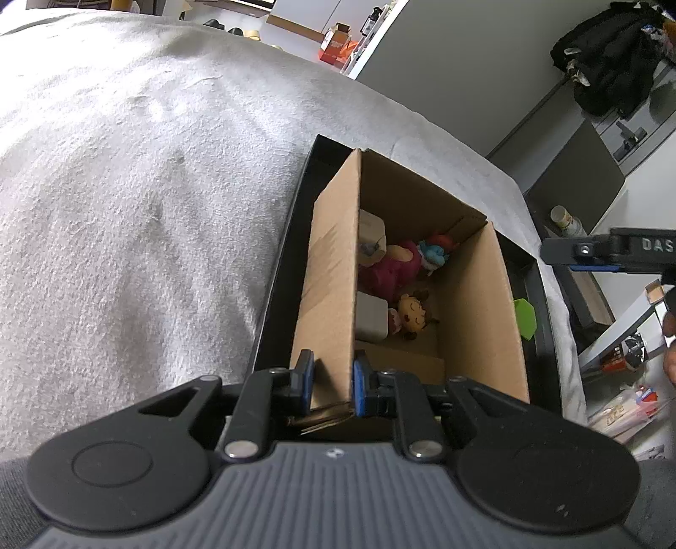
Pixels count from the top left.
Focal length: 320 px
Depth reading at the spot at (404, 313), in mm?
258 mm
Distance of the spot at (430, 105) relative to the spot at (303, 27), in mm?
1514 mm
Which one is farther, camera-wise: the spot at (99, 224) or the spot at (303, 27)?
the spot at (303, 27)
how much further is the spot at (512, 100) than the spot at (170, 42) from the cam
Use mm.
896 mm
